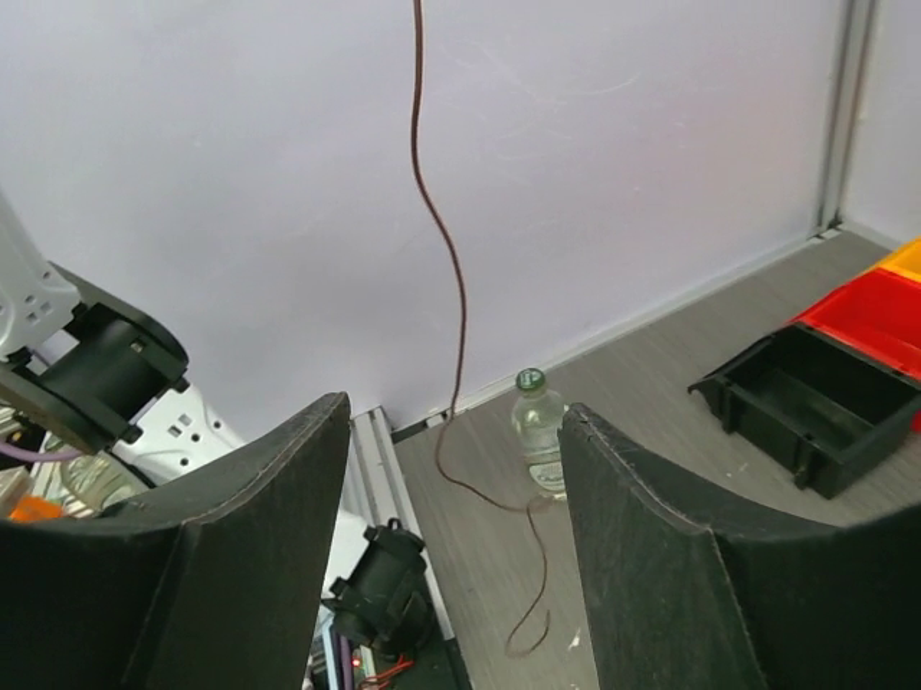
Distance from the claw tips to the small bottle located at x=538, y=410 is estimated at 392 mm.
